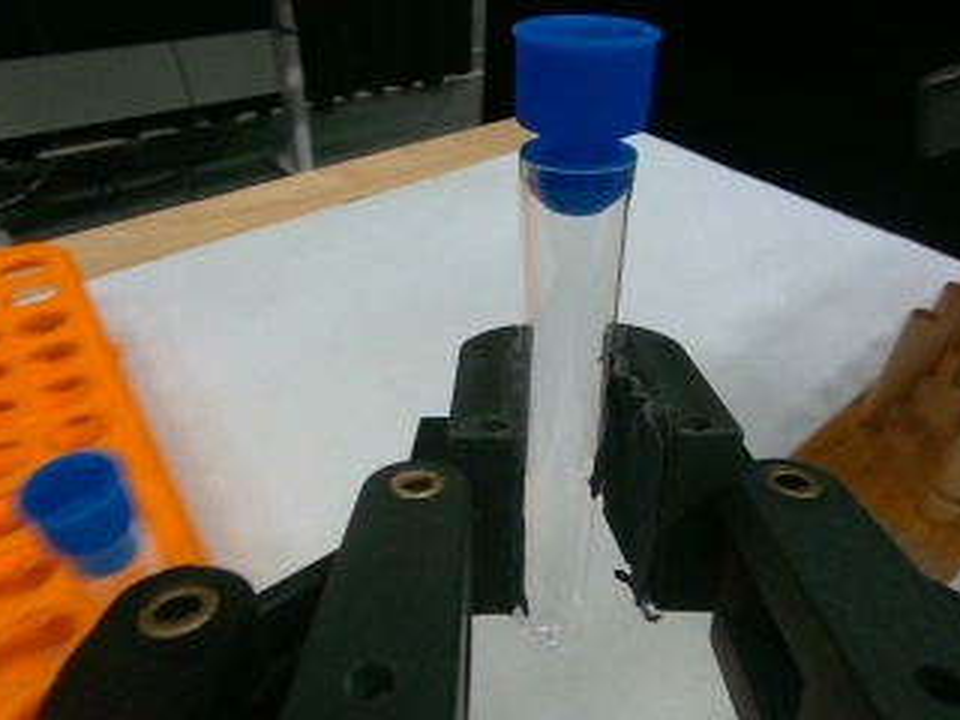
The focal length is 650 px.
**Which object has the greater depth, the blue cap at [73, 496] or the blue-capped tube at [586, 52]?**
the blue cap

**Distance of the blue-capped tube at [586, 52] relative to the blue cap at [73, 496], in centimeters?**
10.8 centimeters

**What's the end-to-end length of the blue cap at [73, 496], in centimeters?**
2.1 centimeters

